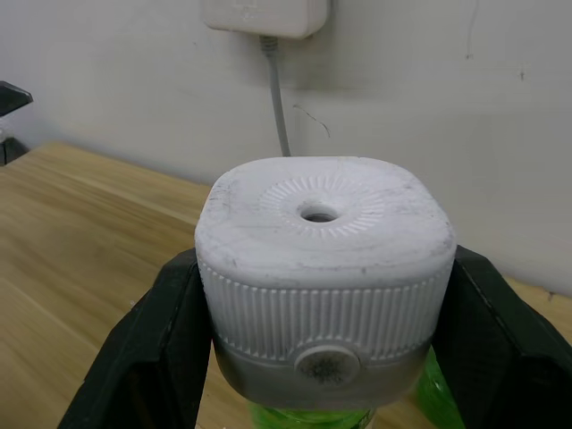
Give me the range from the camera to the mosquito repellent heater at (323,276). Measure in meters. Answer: 0.061 meters.
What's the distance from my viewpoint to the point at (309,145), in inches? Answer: 11.1 inches.
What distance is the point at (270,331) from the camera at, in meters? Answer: 0.067 meters.
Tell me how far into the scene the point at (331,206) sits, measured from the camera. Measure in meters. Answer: 0.086 meters.
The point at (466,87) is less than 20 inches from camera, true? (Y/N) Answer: Y.
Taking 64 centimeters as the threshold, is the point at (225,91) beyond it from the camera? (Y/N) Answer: N.
